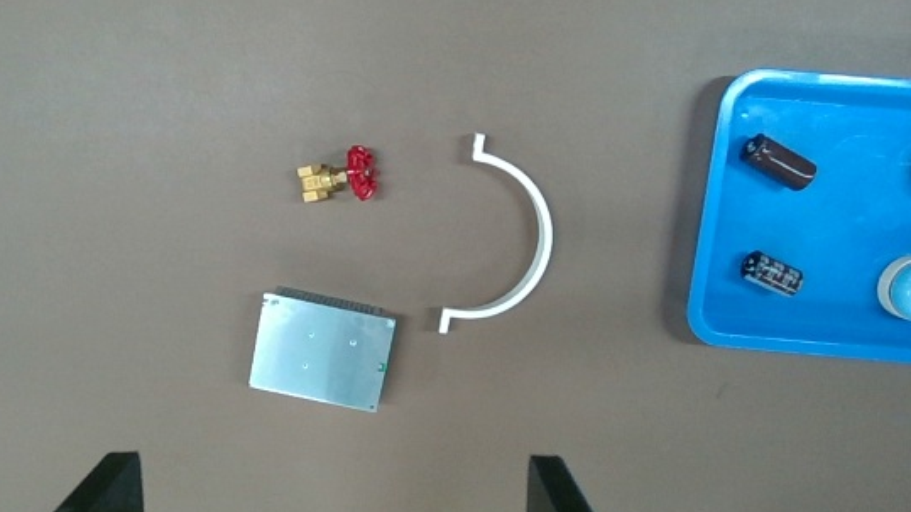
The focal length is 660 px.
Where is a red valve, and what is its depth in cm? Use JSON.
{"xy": [360, 159], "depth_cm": 61.1}
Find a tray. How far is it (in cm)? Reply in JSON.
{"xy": [837, 228], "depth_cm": 64.2}
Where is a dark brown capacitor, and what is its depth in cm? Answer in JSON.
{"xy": [763, 152], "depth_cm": 60.5}
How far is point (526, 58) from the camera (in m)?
0.627
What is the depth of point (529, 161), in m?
0.643
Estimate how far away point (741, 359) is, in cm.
66.7
